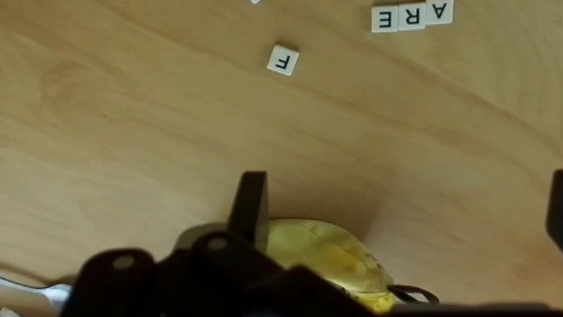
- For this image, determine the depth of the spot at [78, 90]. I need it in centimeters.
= 40.8
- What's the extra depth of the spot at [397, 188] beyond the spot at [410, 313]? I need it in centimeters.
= 34.0
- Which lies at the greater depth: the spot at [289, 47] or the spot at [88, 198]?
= spot at [88, 198]
